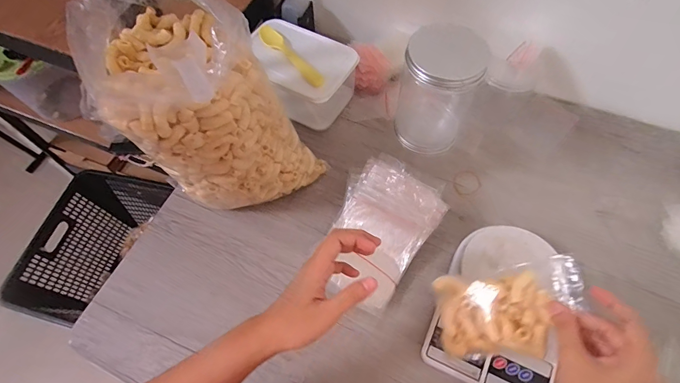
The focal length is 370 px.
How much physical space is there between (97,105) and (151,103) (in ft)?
0.148

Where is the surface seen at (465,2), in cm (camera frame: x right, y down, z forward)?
(25.6, -38.4, 75.7)

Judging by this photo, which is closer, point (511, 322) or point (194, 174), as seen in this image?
point (511, 322)

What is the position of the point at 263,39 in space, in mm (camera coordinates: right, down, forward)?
(-133, -262, 638)

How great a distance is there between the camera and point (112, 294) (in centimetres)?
54.0

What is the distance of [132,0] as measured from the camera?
43.2 centimetres

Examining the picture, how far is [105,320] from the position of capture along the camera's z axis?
52.3cm

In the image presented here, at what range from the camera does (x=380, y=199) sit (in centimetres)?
51.3

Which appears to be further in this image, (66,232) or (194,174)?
(66,232)

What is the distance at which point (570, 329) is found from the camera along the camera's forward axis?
33.0 cm

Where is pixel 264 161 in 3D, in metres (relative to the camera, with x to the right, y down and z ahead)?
(-0.102, -0.040, 0.498)

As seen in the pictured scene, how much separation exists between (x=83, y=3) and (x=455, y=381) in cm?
59.7

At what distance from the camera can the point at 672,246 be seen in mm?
542

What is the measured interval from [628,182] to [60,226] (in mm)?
1457

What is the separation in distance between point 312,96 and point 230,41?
23.9 cm

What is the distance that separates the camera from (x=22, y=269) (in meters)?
1.065

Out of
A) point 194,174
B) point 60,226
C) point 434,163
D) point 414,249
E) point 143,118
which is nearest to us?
point 143,118

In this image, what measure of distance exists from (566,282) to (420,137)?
27.3 centimetres

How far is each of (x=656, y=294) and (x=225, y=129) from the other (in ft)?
1.965

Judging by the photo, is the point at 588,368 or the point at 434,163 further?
the point at 434,163

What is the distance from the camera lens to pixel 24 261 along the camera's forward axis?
3.482 feet

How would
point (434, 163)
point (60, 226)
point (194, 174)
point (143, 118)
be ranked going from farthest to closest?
1. point (60, 226)
2. point (434, 163)
3. point (194, 174)
4. point (143, 118)

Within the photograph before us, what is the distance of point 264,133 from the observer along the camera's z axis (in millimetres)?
475
